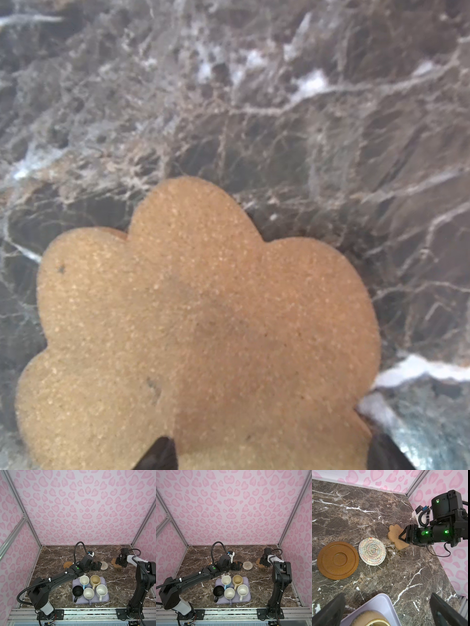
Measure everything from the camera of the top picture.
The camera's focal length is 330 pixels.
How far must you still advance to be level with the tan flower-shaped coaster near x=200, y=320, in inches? roughly 0.8 inches
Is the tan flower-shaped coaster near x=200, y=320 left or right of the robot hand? left
